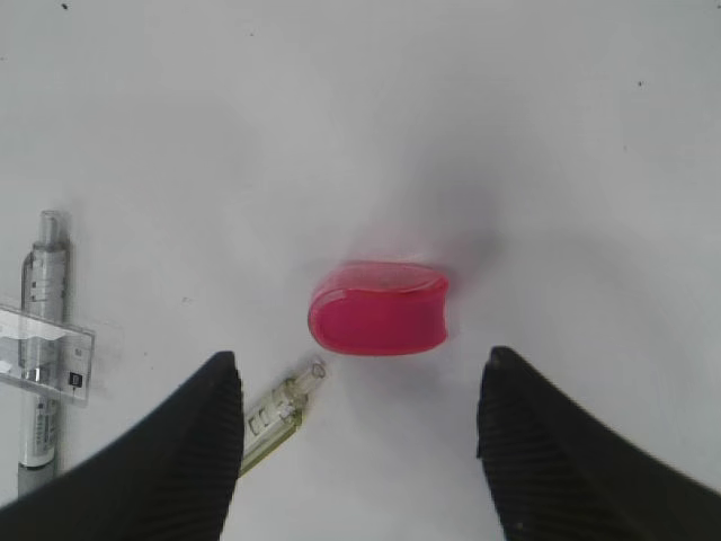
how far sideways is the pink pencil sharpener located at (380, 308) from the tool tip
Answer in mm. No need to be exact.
right by 7 millimeters
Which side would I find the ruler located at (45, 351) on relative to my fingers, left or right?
left
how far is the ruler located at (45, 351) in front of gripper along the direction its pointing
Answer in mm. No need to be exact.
66 millimeters
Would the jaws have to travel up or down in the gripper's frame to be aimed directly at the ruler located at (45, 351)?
down
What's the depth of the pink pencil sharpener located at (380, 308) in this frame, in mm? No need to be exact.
149 millimeters
